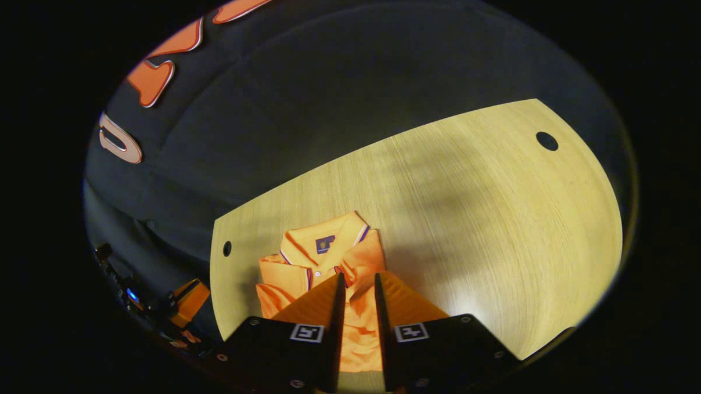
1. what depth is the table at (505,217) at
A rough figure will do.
18 cm
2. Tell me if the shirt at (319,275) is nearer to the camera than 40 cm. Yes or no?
Yes
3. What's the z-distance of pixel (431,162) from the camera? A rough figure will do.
28 cm
